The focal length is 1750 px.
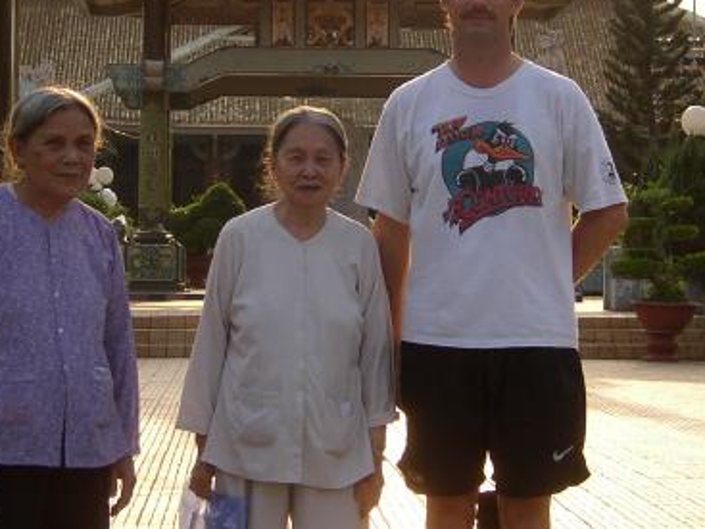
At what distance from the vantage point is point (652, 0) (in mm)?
39027

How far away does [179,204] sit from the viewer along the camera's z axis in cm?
3830

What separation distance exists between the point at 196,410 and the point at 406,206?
71 centimetres

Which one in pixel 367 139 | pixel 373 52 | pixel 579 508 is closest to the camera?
pixel 579 508

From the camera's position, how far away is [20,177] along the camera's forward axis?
3.74 metres

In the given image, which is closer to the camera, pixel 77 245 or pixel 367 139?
pixel 77 245

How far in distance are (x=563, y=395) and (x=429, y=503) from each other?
423mm

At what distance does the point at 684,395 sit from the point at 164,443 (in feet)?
17.8

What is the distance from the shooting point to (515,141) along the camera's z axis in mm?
4054

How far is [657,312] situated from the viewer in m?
18.4

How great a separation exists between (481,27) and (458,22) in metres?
0.06

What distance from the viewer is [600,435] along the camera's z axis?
10.7 metres

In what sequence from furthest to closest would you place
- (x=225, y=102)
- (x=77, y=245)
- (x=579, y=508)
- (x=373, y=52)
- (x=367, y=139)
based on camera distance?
(x=225, y=102), (x=367, y=139), (x=373, y=52), (x=579, y=508), (x=77, y=245)

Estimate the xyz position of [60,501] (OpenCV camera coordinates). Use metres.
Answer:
(-0.62, 0.50, 3.69)

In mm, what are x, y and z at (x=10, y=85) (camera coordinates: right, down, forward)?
(-1467, -765, 7432)

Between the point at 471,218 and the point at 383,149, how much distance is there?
0.33m

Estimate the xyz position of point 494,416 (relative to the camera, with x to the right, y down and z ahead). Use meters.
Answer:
(0.33, 0.35, 4.03)

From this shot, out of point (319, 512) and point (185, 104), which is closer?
point (319, 512)

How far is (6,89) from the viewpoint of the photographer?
7370 mm

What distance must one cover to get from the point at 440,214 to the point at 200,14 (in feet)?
81.8

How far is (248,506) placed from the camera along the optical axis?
3.94 m

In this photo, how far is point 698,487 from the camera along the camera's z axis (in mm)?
8259
